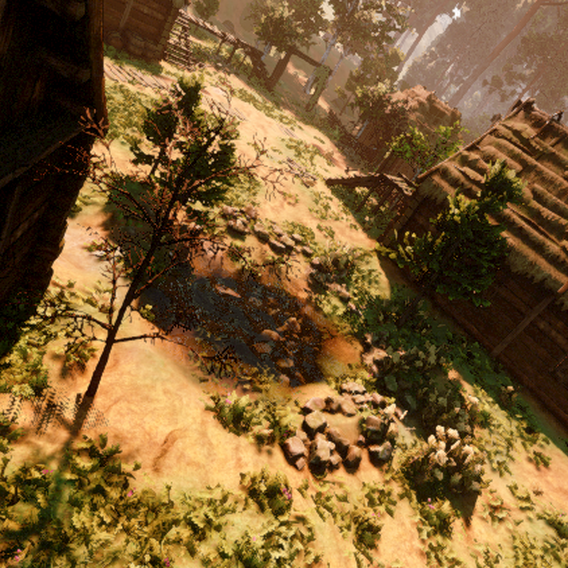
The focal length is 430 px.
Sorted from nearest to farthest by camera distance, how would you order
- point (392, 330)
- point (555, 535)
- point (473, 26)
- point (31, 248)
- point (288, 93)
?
1. point (31, 248)
2. point (555, 535)
3. point (392, 330)
4. point (288, 93)
5. point (473, 26)

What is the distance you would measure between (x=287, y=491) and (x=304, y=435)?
5.38 ft

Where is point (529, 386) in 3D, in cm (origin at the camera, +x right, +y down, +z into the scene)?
(838, 347, 1405)

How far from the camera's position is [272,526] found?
7.24 m

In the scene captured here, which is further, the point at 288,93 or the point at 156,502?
the point at 288,93

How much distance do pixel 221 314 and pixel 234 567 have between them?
6.70 metres

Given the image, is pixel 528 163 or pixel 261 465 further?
pixel 528 163

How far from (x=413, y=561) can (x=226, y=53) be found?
3202 cm

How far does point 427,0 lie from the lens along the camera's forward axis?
208 feet

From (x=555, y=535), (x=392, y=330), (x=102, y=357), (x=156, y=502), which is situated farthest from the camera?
(x=392, y=330)

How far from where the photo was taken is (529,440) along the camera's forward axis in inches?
473

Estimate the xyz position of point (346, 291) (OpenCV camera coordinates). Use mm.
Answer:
(2232, 212, 14772)

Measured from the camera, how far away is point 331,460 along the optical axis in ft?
30.2

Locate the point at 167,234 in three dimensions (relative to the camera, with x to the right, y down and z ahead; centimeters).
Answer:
(-308, -139, 1211)

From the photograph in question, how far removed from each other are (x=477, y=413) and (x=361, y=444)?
14.2ft

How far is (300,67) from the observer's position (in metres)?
50.1

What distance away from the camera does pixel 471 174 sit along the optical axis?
14924 millimetres

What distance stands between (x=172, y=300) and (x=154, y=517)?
562cm

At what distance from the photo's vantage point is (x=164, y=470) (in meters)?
7.62

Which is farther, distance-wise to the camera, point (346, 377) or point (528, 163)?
point (528, 163)

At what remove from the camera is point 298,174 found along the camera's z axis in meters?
19.2

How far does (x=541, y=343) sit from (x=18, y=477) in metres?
14.1

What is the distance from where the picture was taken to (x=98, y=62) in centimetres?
560
